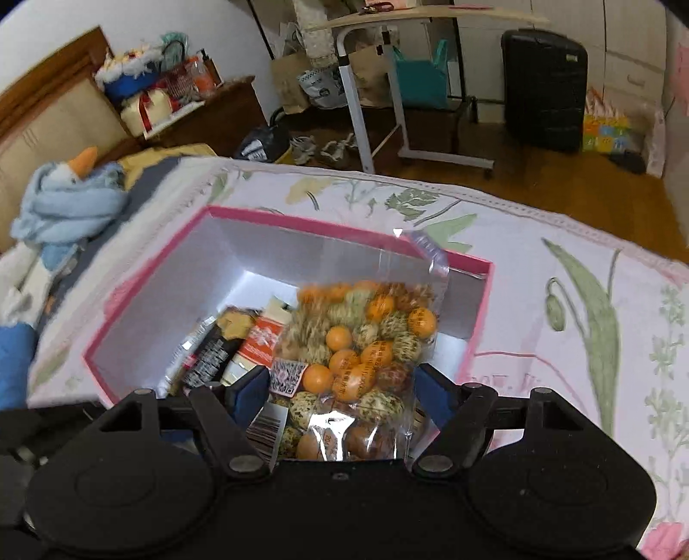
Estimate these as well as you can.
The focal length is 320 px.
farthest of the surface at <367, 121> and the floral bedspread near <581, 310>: The surface at <367, 121>.
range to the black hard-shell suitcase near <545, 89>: 34.6 inches.
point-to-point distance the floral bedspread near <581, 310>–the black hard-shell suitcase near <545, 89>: 47.3 inches.
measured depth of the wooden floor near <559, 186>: 38.1 inches.
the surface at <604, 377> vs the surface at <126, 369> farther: The surface at <126, 369>.
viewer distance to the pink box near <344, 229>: 9.4 inches.
